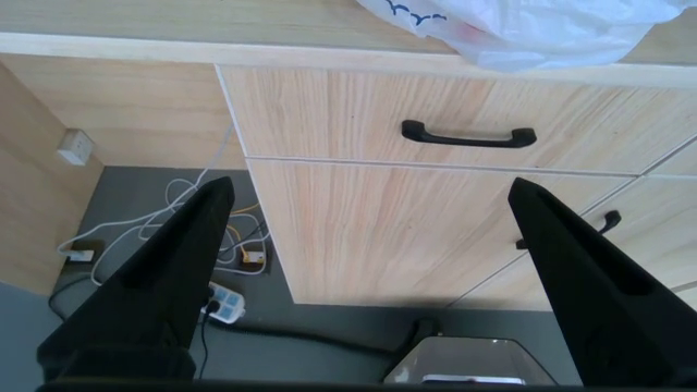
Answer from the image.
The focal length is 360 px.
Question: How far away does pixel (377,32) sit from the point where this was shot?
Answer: 268mm

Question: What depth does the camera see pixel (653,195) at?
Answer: 456mm

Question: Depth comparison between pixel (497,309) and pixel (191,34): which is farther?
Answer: pixel (497,309)

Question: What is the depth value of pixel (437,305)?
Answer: 1031mm

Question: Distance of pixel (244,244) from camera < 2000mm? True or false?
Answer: true

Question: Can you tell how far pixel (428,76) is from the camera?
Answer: 293mm

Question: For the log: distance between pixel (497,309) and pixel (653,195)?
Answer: 706mm

